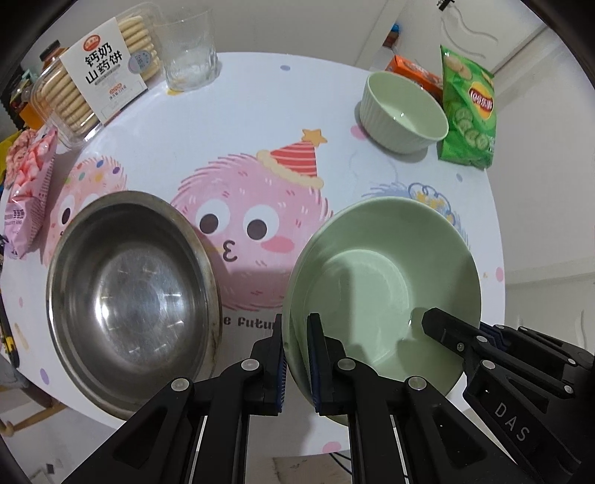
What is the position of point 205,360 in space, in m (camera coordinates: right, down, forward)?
(-0.062, 0.065, 0.132)

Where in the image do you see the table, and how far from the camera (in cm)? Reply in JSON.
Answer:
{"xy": [238, 122], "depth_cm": 21.8}

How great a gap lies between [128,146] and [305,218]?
9.21 inches

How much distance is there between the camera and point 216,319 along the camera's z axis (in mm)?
138

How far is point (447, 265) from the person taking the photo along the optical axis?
0.113 meters

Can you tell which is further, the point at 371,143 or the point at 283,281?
the point at 371,143

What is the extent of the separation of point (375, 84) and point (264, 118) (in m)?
0.147

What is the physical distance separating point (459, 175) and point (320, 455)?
413 millimetres

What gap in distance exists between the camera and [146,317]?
172 millimetres

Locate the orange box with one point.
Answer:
(410, 72)

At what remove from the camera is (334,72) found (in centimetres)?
25.9

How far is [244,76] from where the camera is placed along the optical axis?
232mm

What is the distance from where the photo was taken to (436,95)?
9.58 inches

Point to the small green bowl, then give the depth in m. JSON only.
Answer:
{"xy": [403, 111], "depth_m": 0.248}

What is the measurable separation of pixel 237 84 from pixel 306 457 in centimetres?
45.2

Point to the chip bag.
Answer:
(469,111)

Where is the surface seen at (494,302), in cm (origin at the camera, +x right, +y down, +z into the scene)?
(29.4, 6.1, 24.8)

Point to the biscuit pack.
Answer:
(98,80)

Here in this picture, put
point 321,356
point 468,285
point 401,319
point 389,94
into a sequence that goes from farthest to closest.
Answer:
point 389,94, point 401,319, point 468,285, point 321,356

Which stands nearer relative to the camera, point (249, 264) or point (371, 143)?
point (249, 264)

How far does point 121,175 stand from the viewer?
7.35 inches

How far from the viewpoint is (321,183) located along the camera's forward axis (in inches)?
8.76
